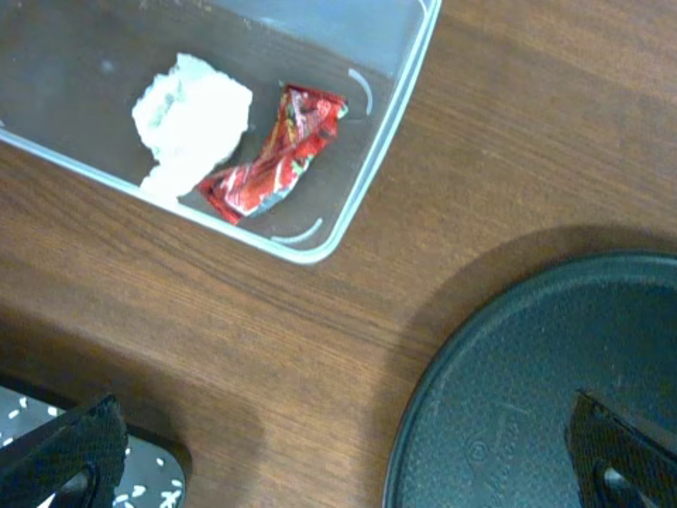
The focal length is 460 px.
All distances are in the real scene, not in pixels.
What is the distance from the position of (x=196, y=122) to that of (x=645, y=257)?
329 millimetres

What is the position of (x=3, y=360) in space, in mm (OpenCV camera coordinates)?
(-225, 72, 310)

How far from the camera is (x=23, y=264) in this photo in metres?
0.32

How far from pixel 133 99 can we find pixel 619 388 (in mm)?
408

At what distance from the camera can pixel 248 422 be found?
307mm

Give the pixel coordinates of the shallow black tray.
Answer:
(165,466)

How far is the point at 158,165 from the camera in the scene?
30.5 centimetres

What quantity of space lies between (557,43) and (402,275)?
9.08 inches

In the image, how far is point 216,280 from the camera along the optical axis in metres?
0.32

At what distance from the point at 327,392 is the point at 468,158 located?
20.0 centimetres

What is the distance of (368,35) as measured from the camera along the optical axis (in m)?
0.36

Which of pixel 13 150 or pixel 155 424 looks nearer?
pixel 155 424

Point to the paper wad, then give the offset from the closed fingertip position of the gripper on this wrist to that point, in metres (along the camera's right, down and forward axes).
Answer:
(191, 120), offset (-0.100, -0.123, 0.214)

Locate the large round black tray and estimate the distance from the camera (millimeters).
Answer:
(602,369), 314 millimeters

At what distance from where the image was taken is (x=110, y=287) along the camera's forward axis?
320 mm

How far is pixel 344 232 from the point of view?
13.03 inches

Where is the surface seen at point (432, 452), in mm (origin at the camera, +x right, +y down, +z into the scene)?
(62, 132, 301)

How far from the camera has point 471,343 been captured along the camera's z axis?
31.2cm

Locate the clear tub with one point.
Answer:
(382, 127)

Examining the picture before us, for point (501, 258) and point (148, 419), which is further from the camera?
point (501, 258)
